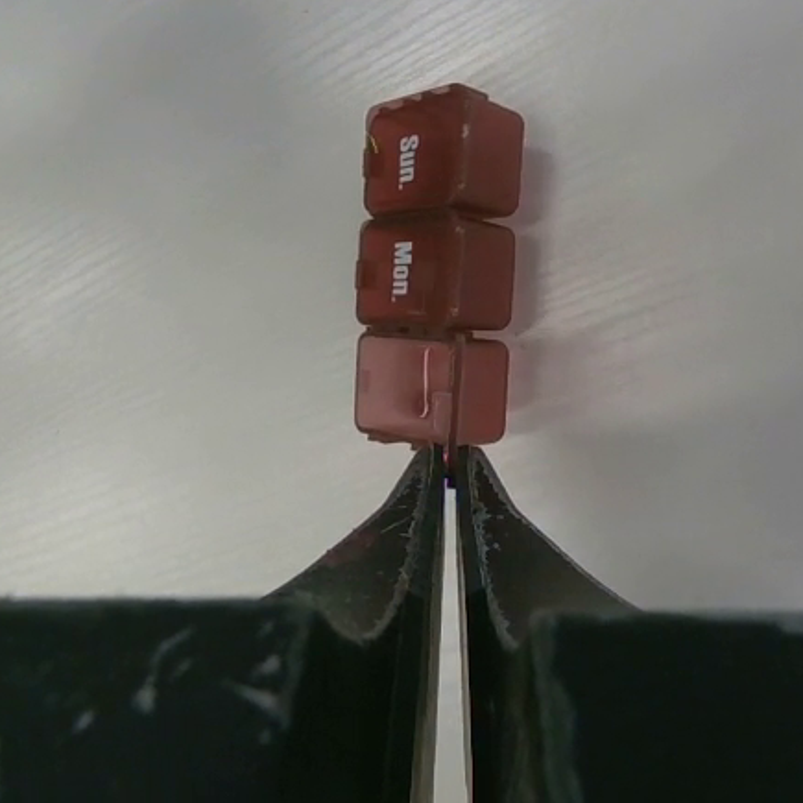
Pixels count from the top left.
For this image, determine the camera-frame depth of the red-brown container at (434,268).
16.5 cm.
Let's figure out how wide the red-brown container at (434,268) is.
3.8 cm.
